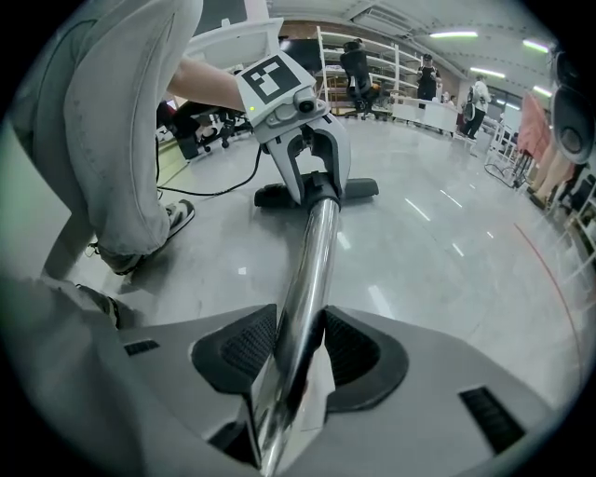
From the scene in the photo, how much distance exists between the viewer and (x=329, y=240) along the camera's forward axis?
0.148 m

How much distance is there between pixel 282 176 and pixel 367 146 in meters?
0.609

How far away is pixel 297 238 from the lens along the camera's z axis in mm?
235

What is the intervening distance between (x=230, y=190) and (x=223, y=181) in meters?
0.122

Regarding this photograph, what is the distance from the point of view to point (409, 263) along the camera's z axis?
174 millimetres

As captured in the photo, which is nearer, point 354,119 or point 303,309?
point 303,309

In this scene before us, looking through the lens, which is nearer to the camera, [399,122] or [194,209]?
[194,209]

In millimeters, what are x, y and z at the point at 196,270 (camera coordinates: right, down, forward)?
(-185, 60, 215)

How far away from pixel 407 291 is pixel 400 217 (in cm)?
14.8

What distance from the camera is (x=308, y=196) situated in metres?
0.187

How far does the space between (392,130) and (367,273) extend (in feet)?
4.590

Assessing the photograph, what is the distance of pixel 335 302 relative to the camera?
0.522ft

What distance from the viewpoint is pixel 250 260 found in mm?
217

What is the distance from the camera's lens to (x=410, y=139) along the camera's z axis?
69.8 cm

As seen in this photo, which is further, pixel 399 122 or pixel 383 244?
pixel 399 122

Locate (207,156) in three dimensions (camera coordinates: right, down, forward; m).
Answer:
(-0.803, -0.691, 0.982)

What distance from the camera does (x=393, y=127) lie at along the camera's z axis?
3.593ft
